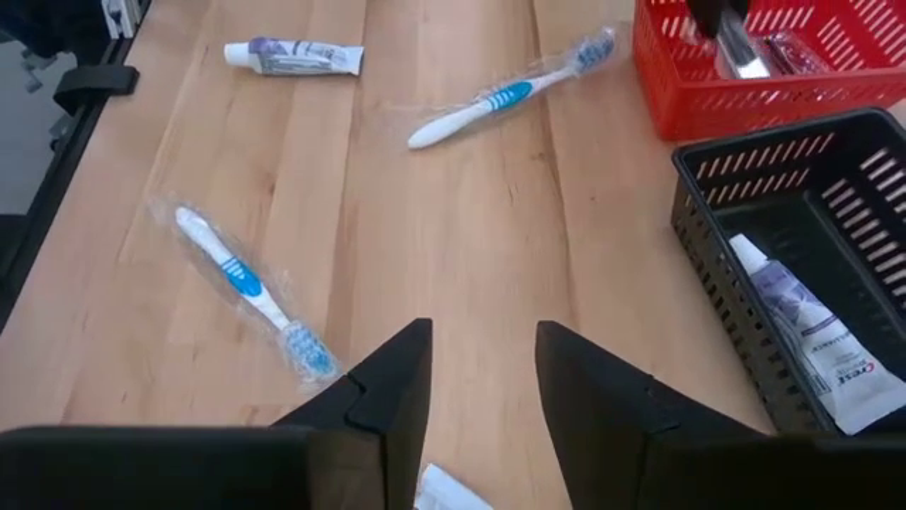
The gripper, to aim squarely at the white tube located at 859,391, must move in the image down.
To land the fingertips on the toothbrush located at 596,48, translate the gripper 3.8 inches to the right, 3.2 inches up and 10.6 inches forward.
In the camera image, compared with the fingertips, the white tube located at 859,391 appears lower.
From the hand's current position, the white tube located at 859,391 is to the right.
